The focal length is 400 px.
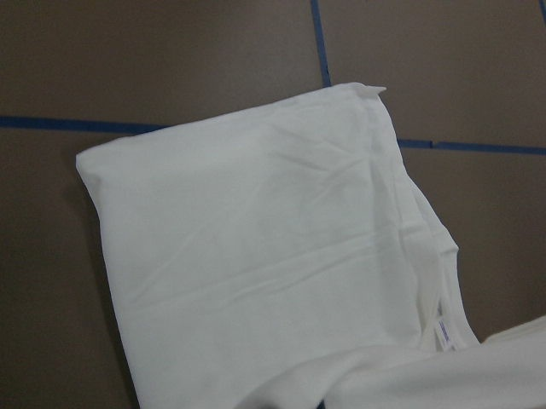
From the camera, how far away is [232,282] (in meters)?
0.348

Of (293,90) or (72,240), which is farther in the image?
(293,90)

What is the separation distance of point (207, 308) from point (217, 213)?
83 mm

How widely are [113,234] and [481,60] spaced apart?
0.531 metres

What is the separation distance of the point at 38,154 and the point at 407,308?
0.363 m

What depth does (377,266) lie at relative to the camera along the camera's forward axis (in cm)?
40.0

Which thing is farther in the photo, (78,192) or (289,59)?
(289,59)

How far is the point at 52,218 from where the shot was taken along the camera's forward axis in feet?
1.030

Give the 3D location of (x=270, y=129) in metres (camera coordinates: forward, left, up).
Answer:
(0.392, 0.003, 0.077)

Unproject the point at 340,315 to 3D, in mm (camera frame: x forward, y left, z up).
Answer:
(372, -63, -102)

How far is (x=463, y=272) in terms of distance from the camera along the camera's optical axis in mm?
444

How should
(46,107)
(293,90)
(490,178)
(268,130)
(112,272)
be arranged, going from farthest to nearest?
(490,178) → (293,90) → (268,130) → (46,107) → (112,272)

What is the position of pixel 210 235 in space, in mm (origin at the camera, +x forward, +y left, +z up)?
(349, 56, -25)

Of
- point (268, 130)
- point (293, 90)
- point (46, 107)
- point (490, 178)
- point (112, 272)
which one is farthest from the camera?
point (490, 178)

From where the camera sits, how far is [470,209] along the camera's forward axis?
476mm

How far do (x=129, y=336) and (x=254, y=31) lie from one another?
330mm

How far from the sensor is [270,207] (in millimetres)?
380

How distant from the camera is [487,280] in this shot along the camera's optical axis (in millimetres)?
452

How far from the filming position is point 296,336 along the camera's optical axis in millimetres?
351

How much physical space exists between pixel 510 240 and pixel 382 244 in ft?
0.627

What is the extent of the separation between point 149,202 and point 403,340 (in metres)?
0.270

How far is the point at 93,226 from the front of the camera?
0.321 m

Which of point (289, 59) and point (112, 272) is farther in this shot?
point (289, 59)
